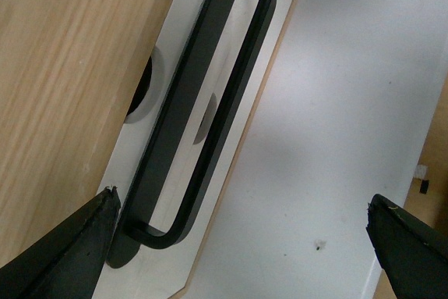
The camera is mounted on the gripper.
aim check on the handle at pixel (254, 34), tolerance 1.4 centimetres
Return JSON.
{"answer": false}
